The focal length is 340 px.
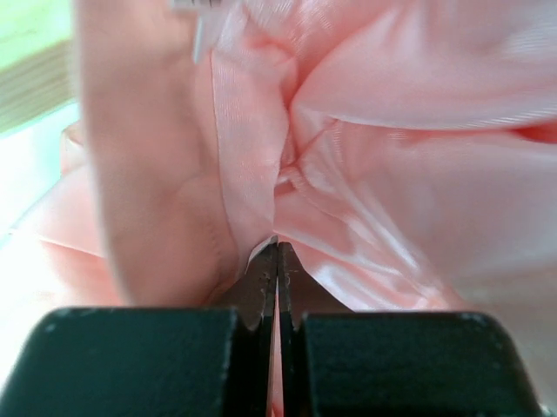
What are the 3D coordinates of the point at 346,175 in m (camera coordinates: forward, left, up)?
(0.153, -0.029, 0.016)

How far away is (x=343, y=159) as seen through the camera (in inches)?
5.92

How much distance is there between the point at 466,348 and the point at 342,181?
0.126m

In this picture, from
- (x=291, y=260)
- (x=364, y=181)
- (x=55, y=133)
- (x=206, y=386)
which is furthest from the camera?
(x=55, y=133)

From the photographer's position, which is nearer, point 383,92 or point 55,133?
point 383,92

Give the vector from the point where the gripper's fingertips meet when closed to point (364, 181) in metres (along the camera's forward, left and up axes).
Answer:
(0.001, -0.038, 0.031)

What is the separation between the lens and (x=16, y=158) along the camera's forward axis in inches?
7.34

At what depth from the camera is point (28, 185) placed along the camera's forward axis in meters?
0.186

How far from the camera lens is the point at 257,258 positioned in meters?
0.125

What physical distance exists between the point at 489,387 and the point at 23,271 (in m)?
0.190

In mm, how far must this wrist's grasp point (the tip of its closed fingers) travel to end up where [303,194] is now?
32

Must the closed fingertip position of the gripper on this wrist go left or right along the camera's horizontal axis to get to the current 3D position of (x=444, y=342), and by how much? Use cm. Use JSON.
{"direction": "right", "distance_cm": 1.8}

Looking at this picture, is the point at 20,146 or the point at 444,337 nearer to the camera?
the point at 444,337

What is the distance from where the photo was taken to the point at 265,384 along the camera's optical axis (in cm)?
6.3

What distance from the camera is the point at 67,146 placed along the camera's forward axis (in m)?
0.183

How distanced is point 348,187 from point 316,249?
34 mm

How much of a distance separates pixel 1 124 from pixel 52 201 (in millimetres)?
57

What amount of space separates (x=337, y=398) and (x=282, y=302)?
0.060m

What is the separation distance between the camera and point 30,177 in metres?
0.187

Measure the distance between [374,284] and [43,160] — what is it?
0.626 feet

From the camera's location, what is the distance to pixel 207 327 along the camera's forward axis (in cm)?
3.3

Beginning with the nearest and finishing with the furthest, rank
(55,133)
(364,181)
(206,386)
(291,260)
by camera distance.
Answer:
(206,386) < (291,260) < (364,181) < (55,133)

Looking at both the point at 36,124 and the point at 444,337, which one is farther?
the point at 36,124

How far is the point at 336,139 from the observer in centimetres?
14.8

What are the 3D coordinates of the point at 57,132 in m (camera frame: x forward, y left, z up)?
(0.185, 0.123, 0.043)

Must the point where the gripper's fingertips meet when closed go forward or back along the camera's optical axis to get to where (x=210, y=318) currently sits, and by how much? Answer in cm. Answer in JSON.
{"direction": "back", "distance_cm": 11.5}

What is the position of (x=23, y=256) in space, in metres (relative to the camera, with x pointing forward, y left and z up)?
(0.160, 0.122, -0.022)
